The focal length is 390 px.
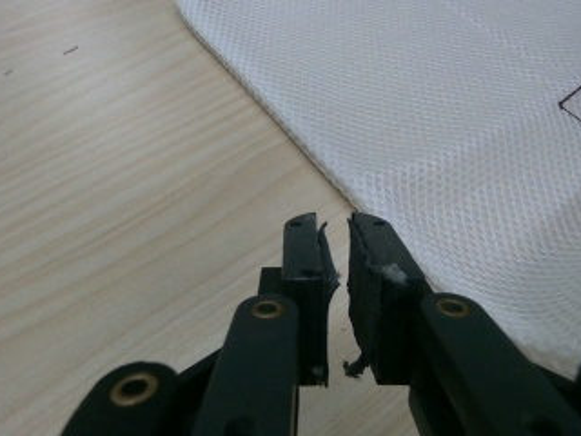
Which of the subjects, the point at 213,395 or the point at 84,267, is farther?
the point at 84,267

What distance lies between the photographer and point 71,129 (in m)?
0.187

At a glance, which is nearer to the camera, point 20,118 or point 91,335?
point 91,335

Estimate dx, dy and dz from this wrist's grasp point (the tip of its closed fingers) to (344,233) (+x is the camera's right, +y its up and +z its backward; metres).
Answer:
(0.008, 0.000, -0.050)

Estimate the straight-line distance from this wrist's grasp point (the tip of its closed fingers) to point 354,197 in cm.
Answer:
6.0

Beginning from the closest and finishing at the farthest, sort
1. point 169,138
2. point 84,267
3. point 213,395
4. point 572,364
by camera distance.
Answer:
point 213,395 < point 572,364 < point 84,267 < point 169,138

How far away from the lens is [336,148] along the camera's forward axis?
0.181 m

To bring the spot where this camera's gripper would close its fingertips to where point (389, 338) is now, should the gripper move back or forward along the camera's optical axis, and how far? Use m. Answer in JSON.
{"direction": "back", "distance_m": 0.039}

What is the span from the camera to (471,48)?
217mm

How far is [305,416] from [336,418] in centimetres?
1.0

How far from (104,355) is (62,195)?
74 mm

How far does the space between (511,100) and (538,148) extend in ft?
0.102

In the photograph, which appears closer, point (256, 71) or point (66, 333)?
point (66, 333)

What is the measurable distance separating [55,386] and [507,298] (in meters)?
0.162

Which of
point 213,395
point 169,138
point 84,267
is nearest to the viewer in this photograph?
point 213,395

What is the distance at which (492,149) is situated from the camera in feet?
0.594

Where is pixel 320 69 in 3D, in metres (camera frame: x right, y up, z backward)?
(0.016, 0.078, -0.207)

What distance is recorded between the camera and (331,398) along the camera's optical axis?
0.130m

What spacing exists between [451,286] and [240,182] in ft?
0.316

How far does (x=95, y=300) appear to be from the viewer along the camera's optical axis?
146mm

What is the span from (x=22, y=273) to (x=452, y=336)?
0.511 feet

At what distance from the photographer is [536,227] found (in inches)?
6.34

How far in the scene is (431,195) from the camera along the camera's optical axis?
16.9 centimetres

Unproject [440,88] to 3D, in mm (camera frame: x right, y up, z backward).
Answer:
(78, 67, -201)

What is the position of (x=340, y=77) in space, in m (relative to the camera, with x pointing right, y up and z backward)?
(0.026, 0.074, -0.205)

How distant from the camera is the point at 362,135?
185 millimetres

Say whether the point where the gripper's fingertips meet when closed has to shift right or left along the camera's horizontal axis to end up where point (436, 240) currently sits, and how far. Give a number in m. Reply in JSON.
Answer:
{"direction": "right", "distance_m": 0.046}
